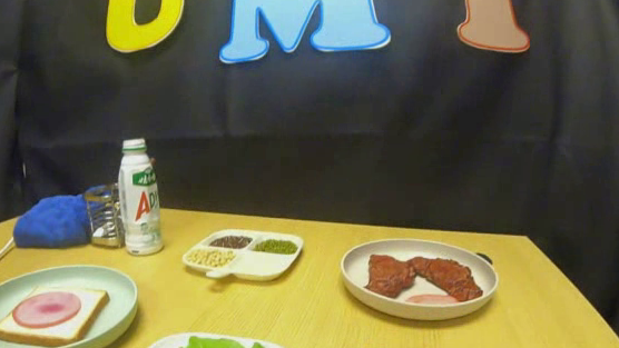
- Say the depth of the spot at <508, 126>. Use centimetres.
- That's 57.0 cm.
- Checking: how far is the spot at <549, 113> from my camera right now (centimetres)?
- Its depth is about 53.6 cm.
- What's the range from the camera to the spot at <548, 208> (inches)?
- Estimated at 22.6 in.
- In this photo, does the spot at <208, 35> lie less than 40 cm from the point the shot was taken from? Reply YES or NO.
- NO
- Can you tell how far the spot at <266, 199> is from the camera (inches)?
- About 29.9 in from the camera.
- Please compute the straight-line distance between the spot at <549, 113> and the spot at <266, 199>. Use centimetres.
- They're about 59.4 cm apart.
